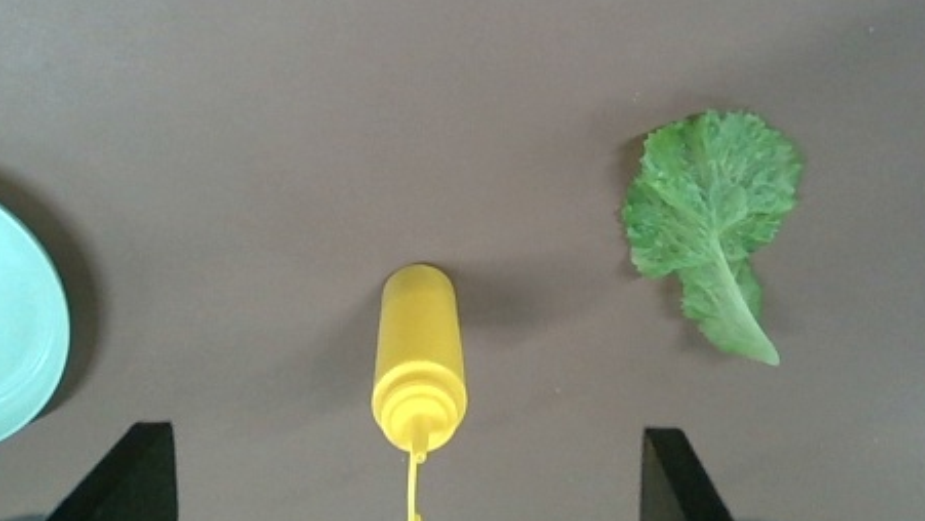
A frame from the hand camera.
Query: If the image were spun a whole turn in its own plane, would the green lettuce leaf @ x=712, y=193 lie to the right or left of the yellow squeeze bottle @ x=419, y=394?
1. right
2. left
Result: 1.
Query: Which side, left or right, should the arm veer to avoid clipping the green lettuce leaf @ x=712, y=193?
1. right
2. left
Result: 2.
